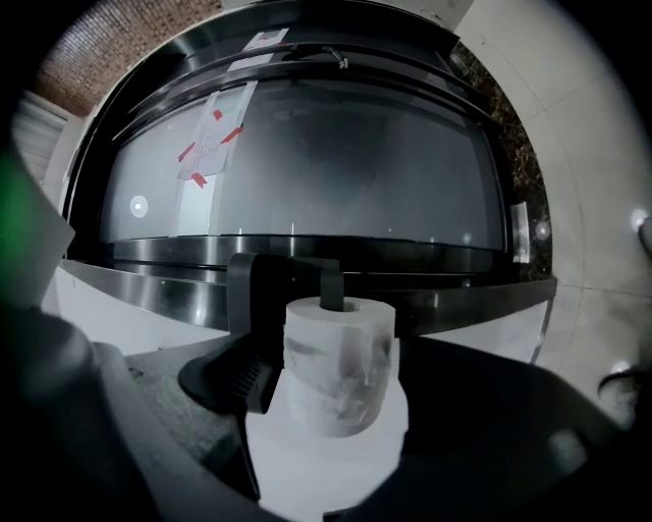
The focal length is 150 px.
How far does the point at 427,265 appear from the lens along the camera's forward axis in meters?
0.431

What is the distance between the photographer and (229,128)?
0.415 meters

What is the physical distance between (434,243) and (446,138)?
18.89 inches

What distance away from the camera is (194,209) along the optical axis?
415mm

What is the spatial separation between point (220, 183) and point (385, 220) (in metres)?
0.545

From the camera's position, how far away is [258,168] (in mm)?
423

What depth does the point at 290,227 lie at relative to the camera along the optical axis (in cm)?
42.6

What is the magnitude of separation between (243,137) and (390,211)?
565 millimetres

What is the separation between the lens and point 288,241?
1.379 feet

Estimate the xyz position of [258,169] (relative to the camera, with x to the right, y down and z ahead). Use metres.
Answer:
(-0.219, -0.287, 0.423)

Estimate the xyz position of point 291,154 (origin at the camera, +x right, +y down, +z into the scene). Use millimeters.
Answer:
(-112, -335, 425)

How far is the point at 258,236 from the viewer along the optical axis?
16.53 inches

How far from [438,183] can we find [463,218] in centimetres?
15.8

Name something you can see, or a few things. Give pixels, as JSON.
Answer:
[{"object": "black wall holder", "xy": [268, 281]}, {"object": "white toilet paper roll", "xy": [337, 351]}]

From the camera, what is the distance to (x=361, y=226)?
43.1 cm
